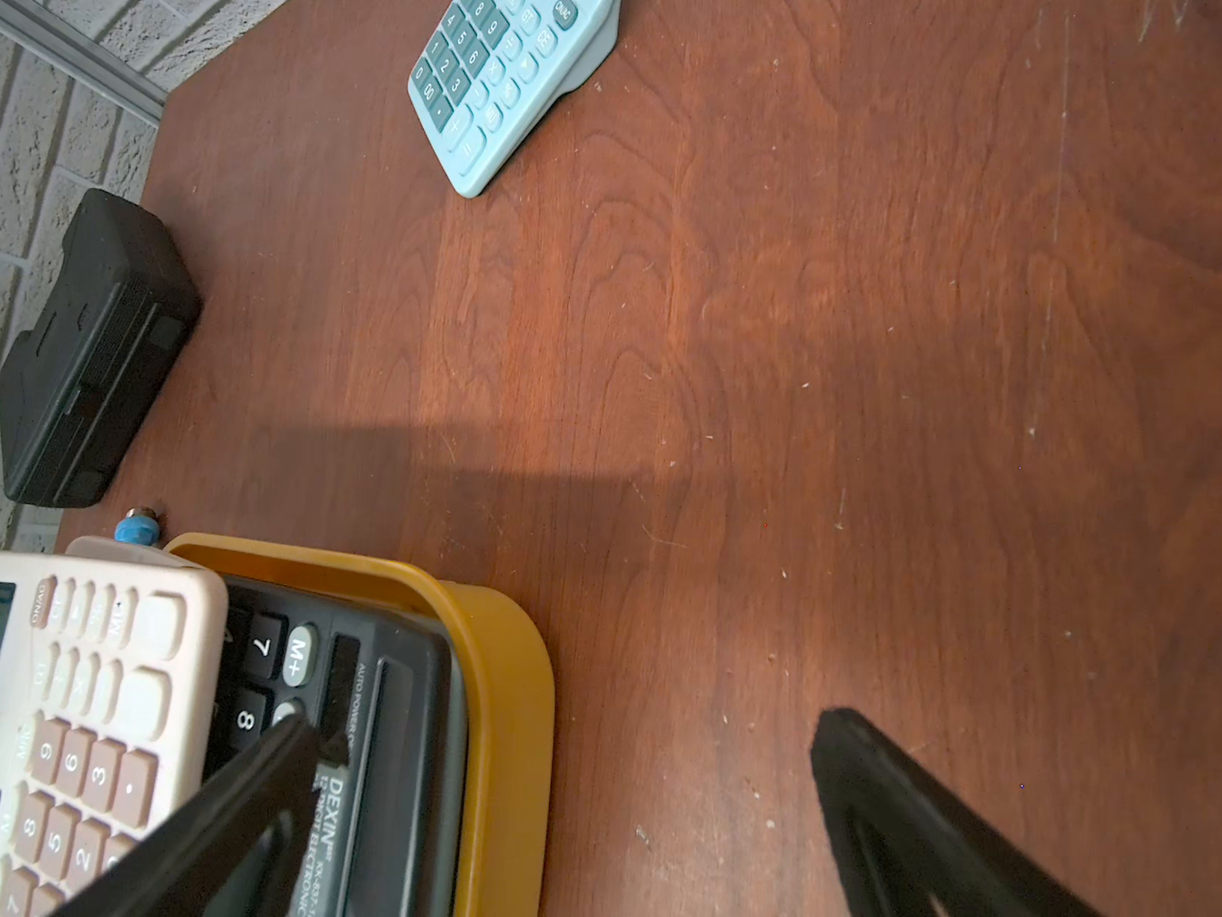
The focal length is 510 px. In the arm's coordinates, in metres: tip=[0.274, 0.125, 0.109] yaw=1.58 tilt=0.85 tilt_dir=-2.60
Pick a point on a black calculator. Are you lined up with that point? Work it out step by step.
Black calculator: at (370, 714)
Spot straight below the gripper: (717, 670)
Error right in the picture ≈ -0.078 m
Error up in the picture ≈ -0.007 m
Picture right, in the arm's axes = (cos(yaw), sin(yaw)) = (cos(1.58), sin(1.58)) = (-0.009, 1.000)
Picture up, in the arm's axes = (-sin(yaw), cos(yaw)) = (-1.000, -0.009)
Move = error right × picture right + error up × picture up = -0.078 × (-0.009, 1.000) + (-0.007) × (-1.000, -0.009) = (0.008, -0.078) m
Target = tip + move = (0.274, 0.125) + (0.008, -0.078) = (0.282, 0.047) m
Length of the move = √(0.008² + (-0.078)²) = 0.078 m
Lined up (within 0.02 m)? 0.078 ≥ 0.02, so no
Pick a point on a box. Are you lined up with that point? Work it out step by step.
Box: at (505, 636)
Spot straight below the gripper: (717, 670)
Error right in the picture ≈ -0.063 m
Error up in the picture ≈ 0.011 m
Picture right, in the arm's axes = (cos(yaw), sin(yaw)) = (cos(1.58), sin(1.58)) = (-0.009, 1.000)
Picture up, in the arm's axes = (-sin(yaw), cos(yaw)) = (-1.000, -0.009)
Move = error right × picture right + error up × picture up = -0.063 × (-0.009, 1.000) + 0.011 × (-1.000, -0.009) = (-0.010, -0.063) m
Target = tip + move = (0.274, 0.125) + (-0.010, -0.063) = (0.264, 0.062) m
Length of the move = √((-0.010)² + (-0.063)²) = 0.064 m
Lined up (within 0.02 m)? 0.064 ≥ 0.02, so no
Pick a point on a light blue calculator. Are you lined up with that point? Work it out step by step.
Light blue calculator: at (505, 81)
Spot straight below the gripper: (717, 670)
Error right in the picture ≈ -0.087 m
Error up in the picture ≈ 0.262 m
Picture right, in the arm's axes = (cos(yaw), sin(yaw)) = (cos(1.58), sin(1.58)) = (-0.009, 1.000)
Picture up, in the arm's axes = (-sin(yaw), cos(yaw)) = (-1.000, -0.009)
Move = error right × picture right + error up × picture up = -0.087 × (-0.009, 1.000) + 0.262 × (-1.000, -0.009) = (-0.261, -0.089) m
Target = tip + move = (0.274, 0.125) + (-0.261, -0.089) = (0.013, 0.036) m
Length of the move = √((-0.261)² + (-0.089)²) = 0.276 m
Lined up (within 0.02 m)? 0.276 ≥ 0.02, so no
